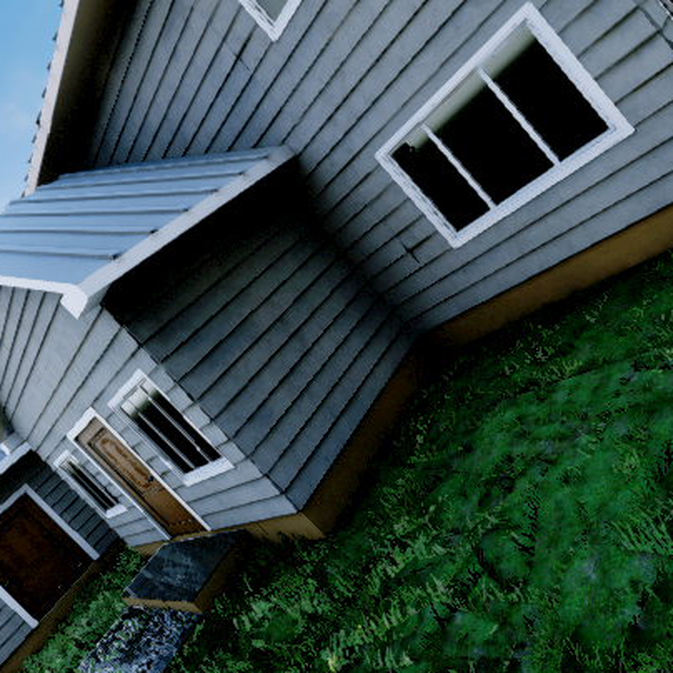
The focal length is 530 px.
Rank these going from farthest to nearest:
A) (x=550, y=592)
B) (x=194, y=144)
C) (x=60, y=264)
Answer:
(x=194, y=144), (x=60, y=264), (x=550, y=592)

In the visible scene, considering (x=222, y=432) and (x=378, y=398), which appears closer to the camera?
(x=222, y=432)

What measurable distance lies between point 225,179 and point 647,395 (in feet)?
14.5

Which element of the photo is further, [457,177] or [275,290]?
[275,290]

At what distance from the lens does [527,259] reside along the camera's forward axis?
588 cm

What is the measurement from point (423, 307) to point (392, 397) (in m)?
1.23

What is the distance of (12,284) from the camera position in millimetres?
4875

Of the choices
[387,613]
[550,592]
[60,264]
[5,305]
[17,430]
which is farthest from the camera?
[17,430]

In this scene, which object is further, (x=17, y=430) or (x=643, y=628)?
(x=17, y=430)

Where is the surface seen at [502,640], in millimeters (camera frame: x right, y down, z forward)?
(907, 1696, 3102)

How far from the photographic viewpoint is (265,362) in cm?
566

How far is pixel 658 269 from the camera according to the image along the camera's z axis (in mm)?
5174

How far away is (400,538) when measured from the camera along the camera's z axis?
14.6 ft

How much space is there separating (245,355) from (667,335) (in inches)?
144

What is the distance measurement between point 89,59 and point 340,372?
540 centimetres

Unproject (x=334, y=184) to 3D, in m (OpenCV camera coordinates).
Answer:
(-0.06, -1.84, 6.46)

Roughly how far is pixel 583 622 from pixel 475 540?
109cm

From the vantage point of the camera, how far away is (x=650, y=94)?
14.9 ft

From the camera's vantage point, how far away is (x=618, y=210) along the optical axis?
5.19m

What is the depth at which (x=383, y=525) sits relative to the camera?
4.68m

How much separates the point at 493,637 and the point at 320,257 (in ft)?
15.2

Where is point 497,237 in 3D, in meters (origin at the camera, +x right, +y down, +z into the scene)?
(1.68, -1.06, 5.89)

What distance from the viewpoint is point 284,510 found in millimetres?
5413
